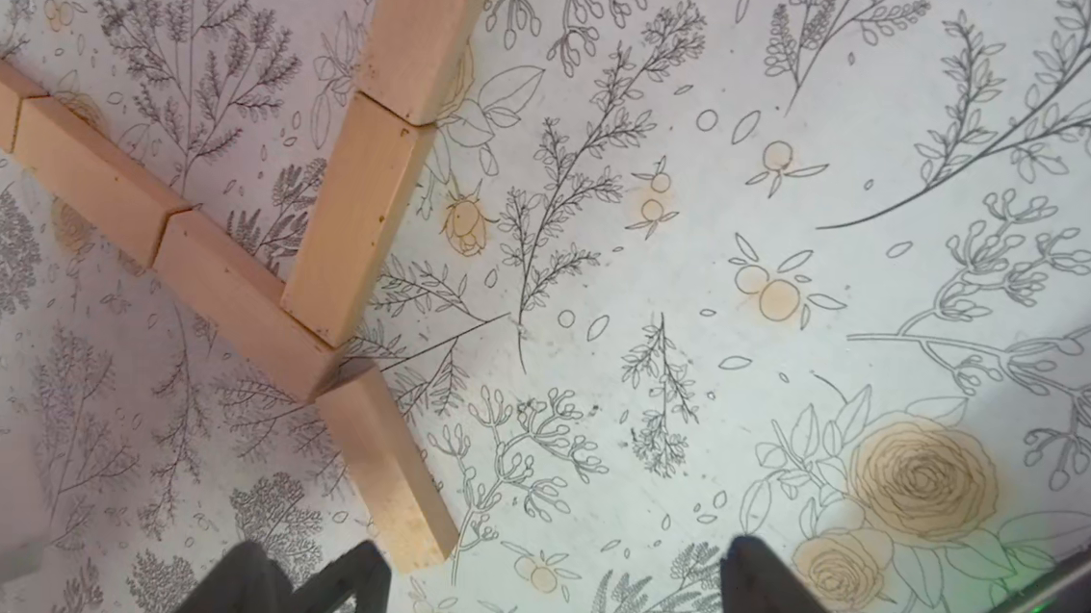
Input: Looking at the short tan block at pixel (x=385, y=469), how wide is it? Report lengths in centimetres. Write numbers in words.
Output: three centimetres
Input: The short tan block at pixel (x=385, y=469) — how long is it? Report lengths in centimetres. Write numbers in words.
Output: eight centimetres
